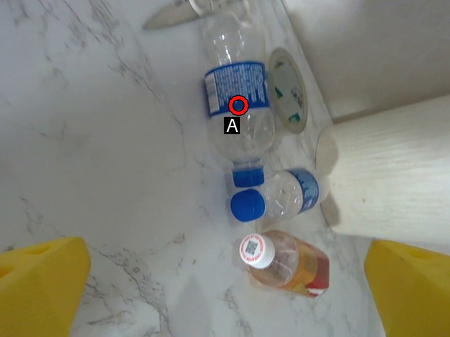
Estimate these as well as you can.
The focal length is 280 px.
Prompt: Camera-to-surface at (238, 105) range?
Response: 23.8 cm

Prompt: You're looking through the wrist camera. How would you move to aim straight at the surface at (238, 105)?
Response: 0.8 cm right, 0.2 cm up

